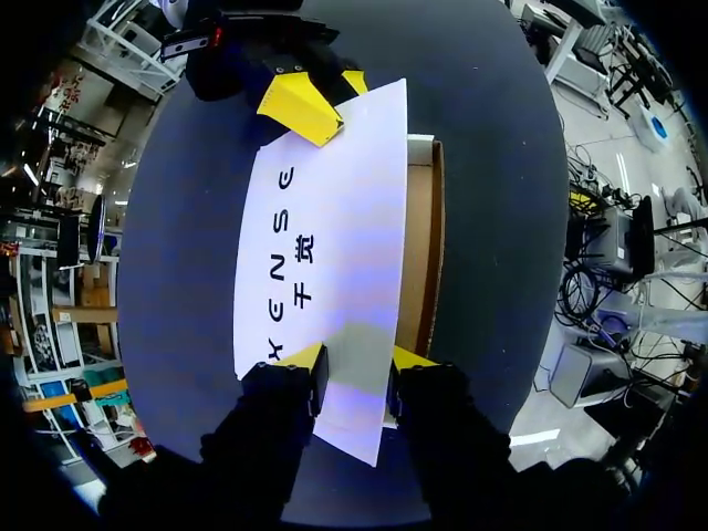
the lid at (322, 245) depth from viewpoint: 112 millimeters
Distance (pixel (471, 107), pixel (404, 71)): 80 millimeters
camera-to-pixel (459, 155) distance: 166 millimeters
